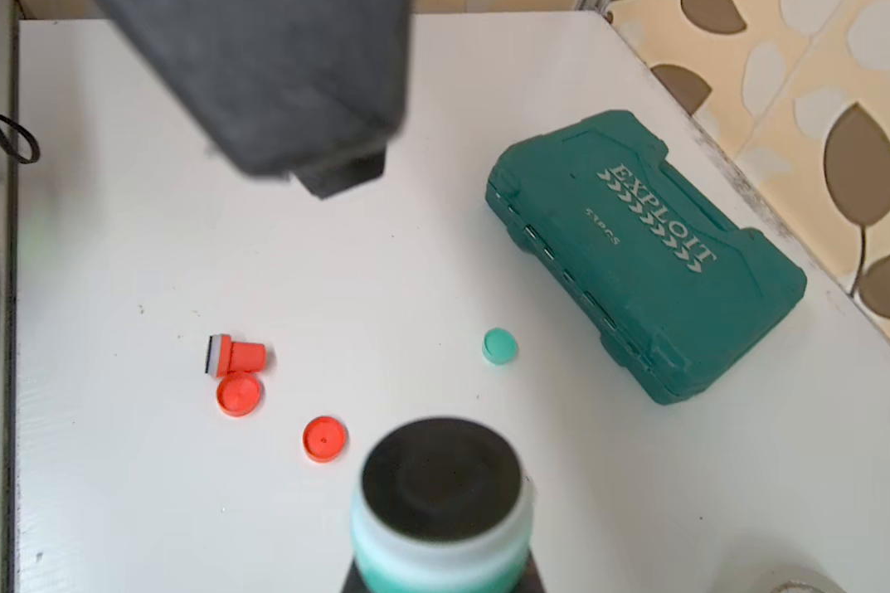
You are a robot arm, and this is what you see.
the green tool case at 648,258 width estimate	9.4in
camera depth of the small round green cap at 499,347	16.9in
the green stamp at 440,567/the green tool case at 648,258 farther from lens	the green tool case
